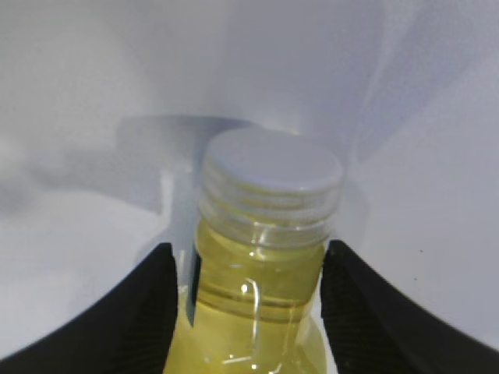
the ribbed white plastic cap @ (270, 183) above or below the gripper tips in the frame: Above.
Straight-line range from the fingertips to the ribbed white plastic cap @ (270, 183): 3.0 centimetres.
